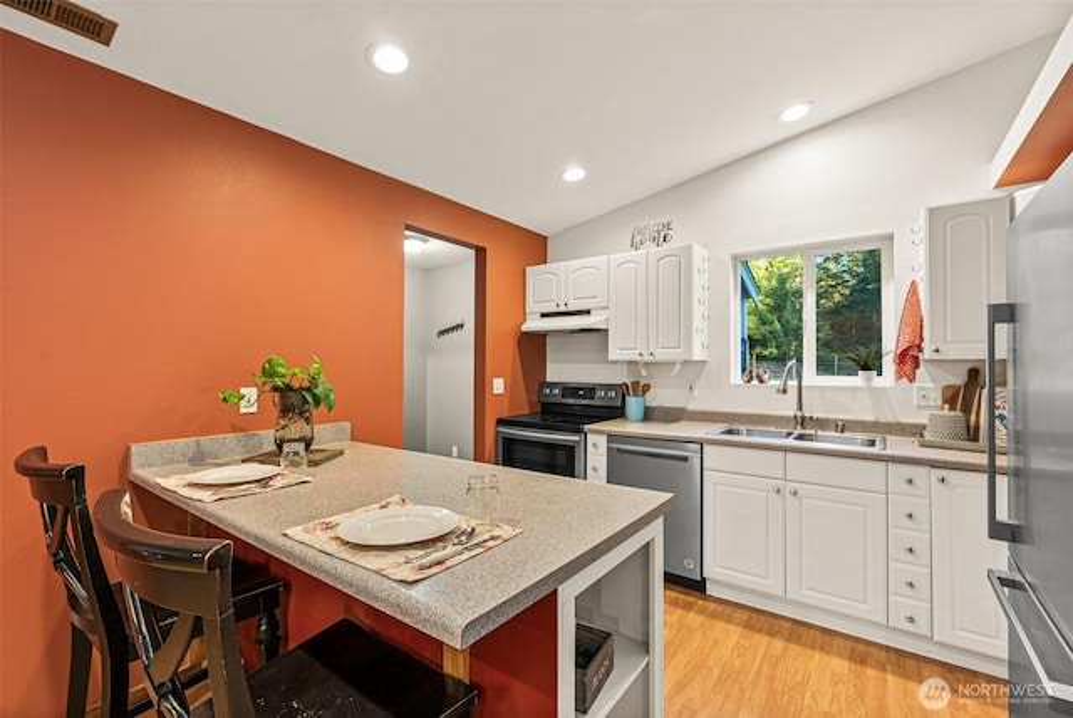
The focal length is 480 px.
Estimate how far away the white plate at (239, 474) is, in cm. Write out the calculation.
Opposite edges: (187, 480), (280, 469)
True size ≈ 31.6 cm
Apparent size = √((280 − 187)² + (480 − 469)²) = 94 px
Distance = focal length × true size ÷ apparent size = 480 × 31.6 ÷ 94 = 161.4 cm
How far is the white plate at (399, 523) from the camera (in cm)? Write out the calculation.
Opposite edges: (336, 533), (461, 518)
True size ≈ 29.3 cm
Apparent size = √((461 − 336)² + (533 − 518)²) = 126 px
Distance = focal length × true size ÷ apparent size = 480 × 29.3 ÷ 126 = 111.6 cm
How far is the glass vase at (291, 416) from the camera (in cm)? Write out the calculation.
Opposite edges: (281, 388), (283, 451)
True size ≈ 25.9 cm
Apparent size = √((283 − 281)² + (451 − 388)²) = 63 px
Distance = focal length × true size ÷ apparent size = 480 × 25.9 ÷ 63 = 197.3 cm
